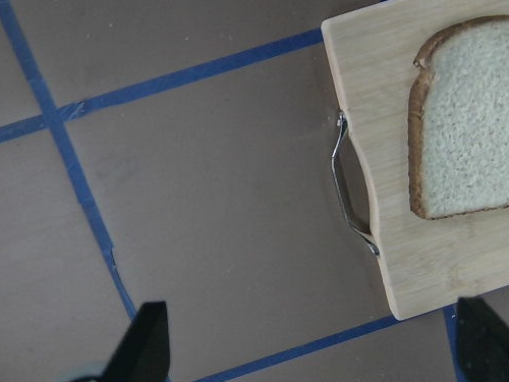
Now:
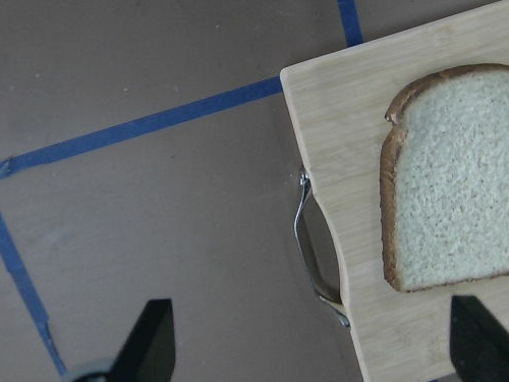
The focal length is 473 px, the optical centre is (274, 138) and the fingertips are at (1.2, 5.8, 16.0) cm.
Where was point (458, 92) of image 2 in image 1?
[478, 39]
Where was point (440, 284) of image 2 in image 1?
[460, 213]
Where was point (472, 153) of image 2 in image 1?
[490, 94]
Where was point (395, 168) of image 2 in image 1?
[423, 107]
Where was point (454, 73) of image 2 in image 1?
[475, 23]
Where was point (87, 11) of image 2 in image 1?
out of view
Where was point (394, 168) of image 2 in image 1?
[422, 107]
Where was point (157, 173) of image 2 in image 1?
[212, 115]
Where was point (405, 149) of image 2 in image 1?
[432, 90]
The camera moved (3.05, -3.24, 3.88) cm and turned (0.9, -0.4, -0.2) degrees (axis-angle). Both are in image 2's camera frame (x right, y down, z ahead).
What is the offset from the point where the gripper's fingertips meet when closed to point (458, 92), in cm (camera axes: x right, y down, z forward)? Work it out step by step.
Same point in image 1: (478, 39)
Lens distortion: small
Without the rotation = (478, 39) rotated by (-0.9, 0.4, 0.2) degrees = (482, 47)
Parallax in y = 47 − 92 = -45 px
Pixels from centre = 47 − 138 = -91 px
Depth = (focal length × move down − pixels from centre × move ahead) / parallax = (473 × (-3.24) − (-91) × 3.88) / (-45) = (-1532.52 − (-353.08)) / (-45) = -1179.44 / (-45) = 26.2 cm
Right of the camera = (x − centre x) × depth / focal length = (458 − 274) × 26.2 / 473 = 10.2 cm
Down from the camera = (y − centre y) × depth / focal length = (92 − 138) × 26.2 / 473 = -2.5 cm
Offset = (right, down, depth) − fingertips = (10.2, -2.5, 26.2) − (1.2, 5.8, 16.0) = (9.0, -8.3, 10.2) cm
Between the fingers? no
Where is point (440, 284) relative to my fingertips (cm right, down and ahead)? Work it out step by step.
Same point in image 1: (460, 213)
Lens distortion: small
Without the rotation = (460, 213) rotated by (-0.9, 0.4, 0.2) degrees = (464, 222)
Parallax in y = 222 − 284 = -62 px
Pixels from centre = 222 − 138 = 84 px
Depth = (focal length × move down − pixels from centre × move ahead) / parallax = (473 × (-3.24) − 84 × 3.88) / (-62) = (-1532.52 − 325.92) / (-62) = -1858.44 / (-62) = 30.0 cm
Right of the camera = (x − centre x) × depth / focal length = (440 − 274) × 30.0 / 473 = 10.5 cm
Down from the camera = (y − centre y) × depth / focal length = (284 − 138) × 30.0 / 473 = 9.3 cm
Offset = (right, down, depth) − fingertips = (10.5, 9.3, 30.0) − (1.2, 5.8, 16.0) = (9.3, 3.5, 14.0) cm
Between the fingers? no
